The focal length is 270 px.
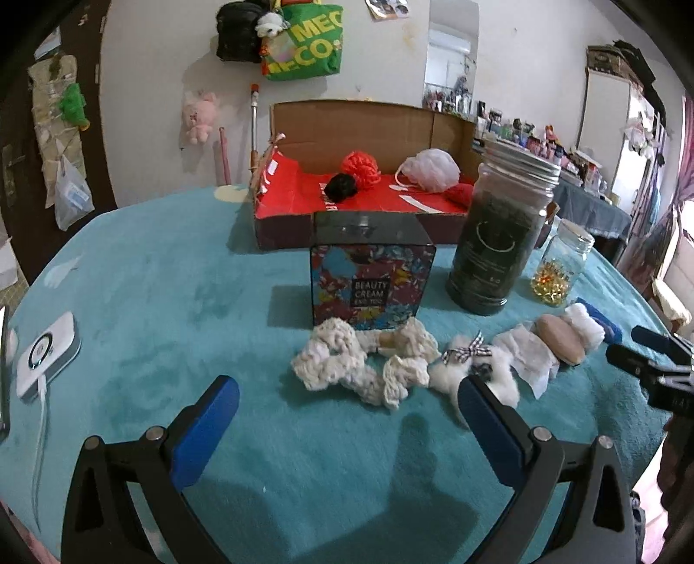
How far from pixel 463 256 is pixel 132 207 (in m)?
0.543

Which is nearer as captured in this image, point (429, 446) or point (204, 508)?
point (204, 508)

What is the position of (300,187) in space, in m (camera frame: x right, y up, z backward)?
(-0.068, 0.164, -0.356)

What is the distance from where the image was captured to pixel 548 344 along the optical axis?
15.4 cm

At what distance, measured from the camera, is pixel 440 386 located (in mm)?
136

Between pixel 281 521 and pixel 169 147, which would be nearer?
pixel 281 521

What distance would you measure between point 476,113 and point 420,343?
154.0cm

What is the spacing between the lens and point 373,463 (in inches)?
4.28

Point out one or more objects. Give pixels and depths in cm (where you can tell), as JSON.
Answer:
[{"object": "tan puff", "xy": [560, 343], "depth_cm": 15.0}, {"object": "white charger", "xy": [48, 352]}, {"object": "patterned beauty cream box", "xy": [369, 278], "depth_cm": 14.5}, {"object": "white fluffy bunny clip", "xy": [477, 373]}, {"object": "gauzy white cloth", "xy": [529, 360], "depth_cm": 14.5}, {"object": "open cardboard box", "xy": [369, 143], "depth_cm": 40.4}]

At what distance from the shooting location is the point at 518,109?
1.017 m

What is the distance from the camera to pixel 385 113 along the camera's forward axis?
1.210 feet

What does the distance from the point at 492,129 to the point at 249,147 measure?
1175 mm

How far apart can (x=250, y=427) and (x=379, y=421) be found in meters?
0.066

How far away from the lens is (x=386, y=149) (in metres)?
0.416

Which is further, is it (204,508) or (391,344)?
(391,344)

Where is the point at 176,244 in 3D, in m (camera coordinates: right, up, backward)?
(-0.193, 0.064, -0.250)

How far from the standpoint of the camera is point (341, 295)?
151 millimetres

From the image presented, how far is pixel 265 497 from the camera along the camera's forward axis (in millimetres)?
91
